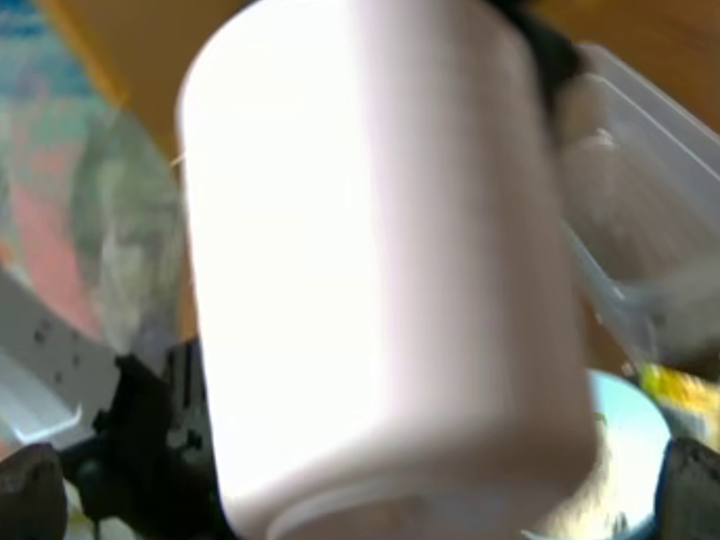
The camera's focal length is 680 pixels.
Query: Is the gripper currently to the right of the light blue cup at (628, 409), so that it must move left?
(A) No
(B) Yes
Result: (A) No
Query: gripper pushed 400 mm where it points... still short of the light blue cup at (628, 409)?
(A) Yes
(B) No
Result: (B) No
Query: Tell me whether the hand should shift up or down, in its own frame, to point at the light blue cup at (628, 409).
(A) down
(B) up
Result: (A) down
